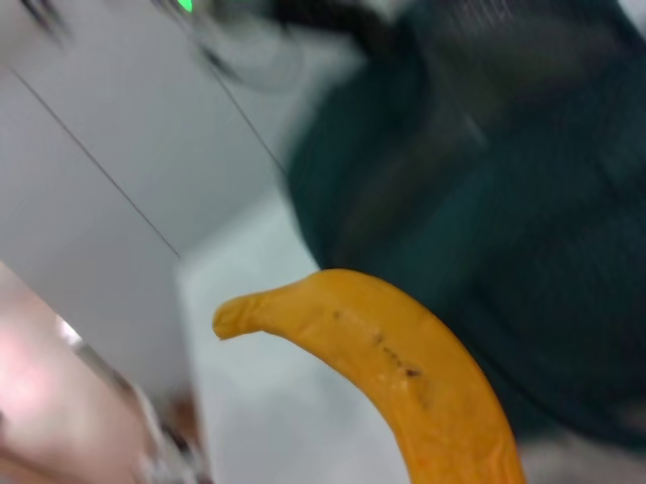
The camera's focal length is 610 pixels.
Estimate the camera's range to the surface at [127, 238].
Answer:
1.57 m
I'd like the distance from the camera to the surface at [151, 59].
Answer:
1.35 m
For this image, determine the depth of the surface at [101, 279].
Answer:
1.61 m
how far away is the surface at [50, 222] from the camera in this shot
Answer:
1.50 m
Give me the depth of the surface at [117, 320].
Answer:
1.68 m
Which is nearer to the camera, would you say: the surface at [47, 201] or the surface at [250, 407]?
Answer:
the surface at [250, 407]
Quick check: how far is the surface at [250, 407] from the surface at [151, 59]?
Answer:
1.05 m
